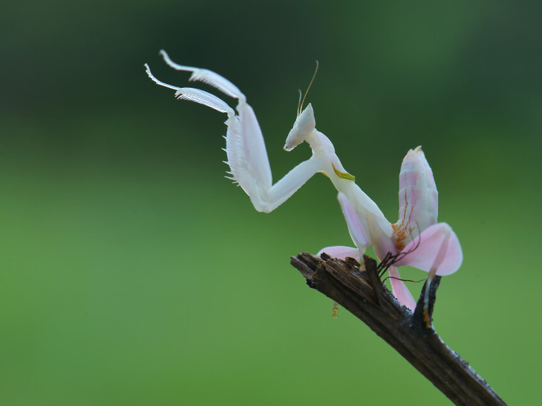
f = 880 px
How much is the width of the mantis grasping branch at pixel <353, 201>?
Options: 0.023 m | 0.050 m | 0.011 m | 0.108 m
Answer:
0.023 m
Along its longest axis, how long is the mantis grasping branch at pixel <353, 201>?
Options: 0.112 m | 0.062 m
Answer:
0.062 m
